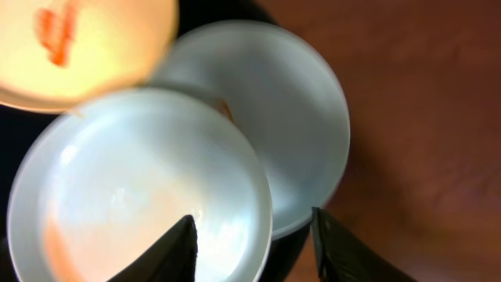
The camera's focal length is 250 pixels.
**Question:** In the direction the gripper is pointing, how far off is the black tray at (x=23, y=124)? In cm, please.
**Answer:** 11.8 cm.

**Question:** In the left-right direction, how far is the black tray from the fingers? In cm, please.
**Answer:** Left by 18.3 cm.

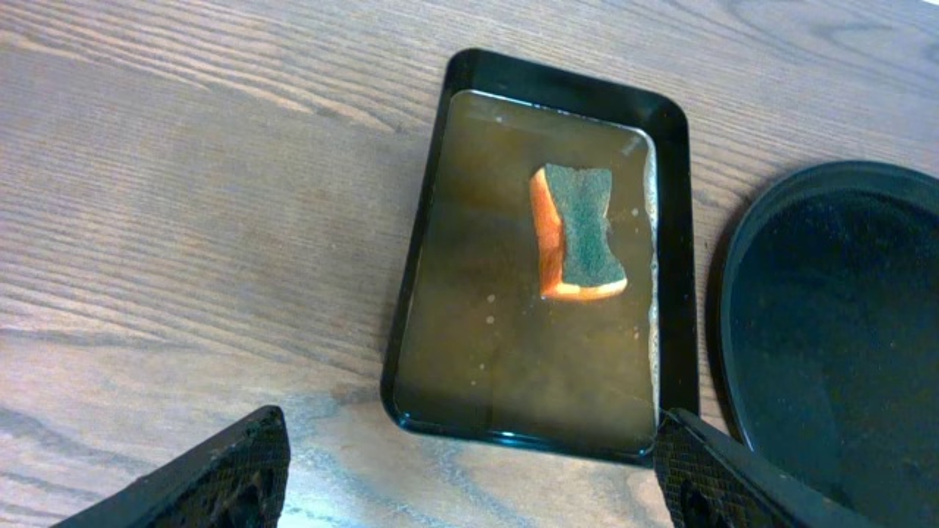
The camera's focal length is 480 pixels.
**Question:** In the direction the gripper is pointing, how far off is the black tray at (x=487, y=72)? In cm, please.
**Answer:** 31.5 cm.

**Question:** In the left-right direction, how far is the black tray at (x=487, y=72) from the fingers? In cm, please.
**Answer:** Right by 1.1 cm.

